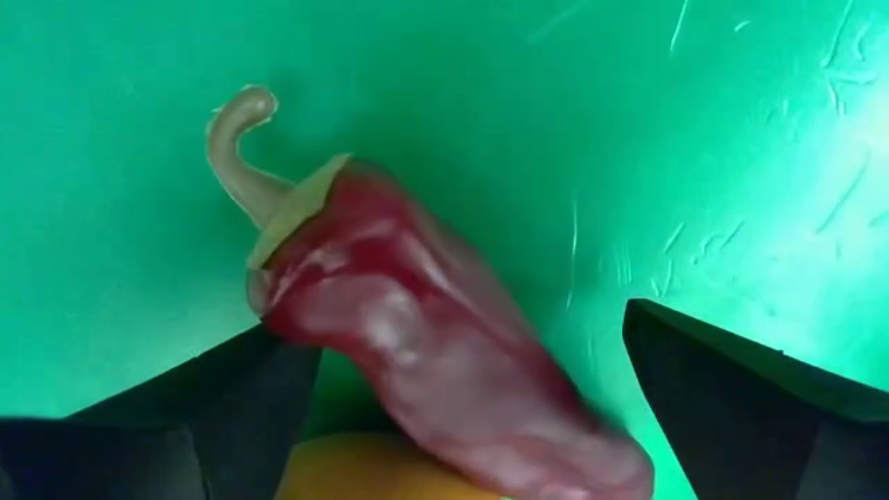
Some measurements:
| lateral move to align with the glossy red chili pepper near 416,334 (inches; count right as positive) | -0.6 |
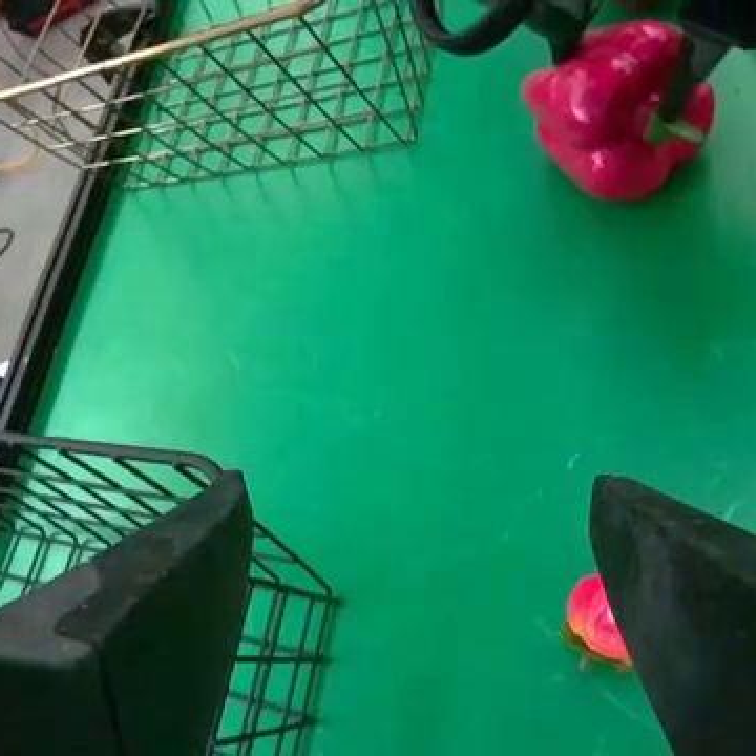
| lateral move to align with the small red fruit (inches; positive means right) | 2.7 |
